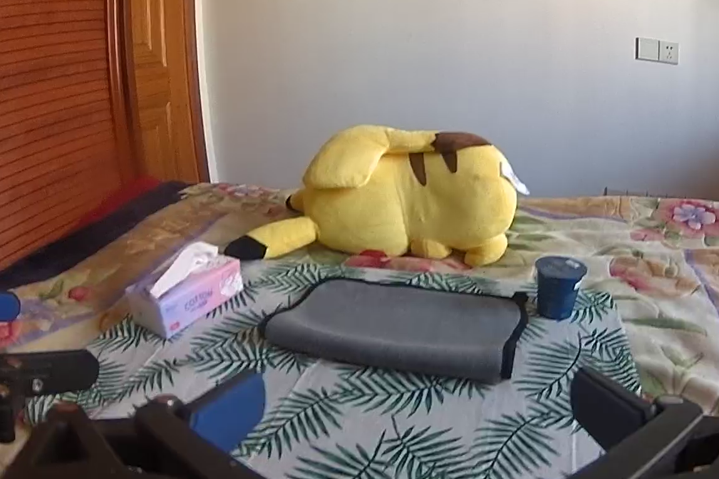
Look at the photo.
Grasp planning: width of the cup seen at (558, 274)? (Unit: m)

around 0.052 meters

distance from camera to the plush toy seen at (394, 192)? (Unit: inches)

around 30.3 inches

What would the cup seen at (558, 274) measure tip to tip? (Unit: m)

around 0.081 meters

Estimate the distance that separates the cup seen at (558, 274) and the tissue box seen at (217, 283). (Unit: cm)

around 44.5 centimeters

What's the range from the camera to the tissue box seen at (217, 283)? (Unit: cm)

around 58.5 centimeters

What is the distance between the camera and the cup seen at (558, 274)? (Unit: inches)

around 21.7 inches

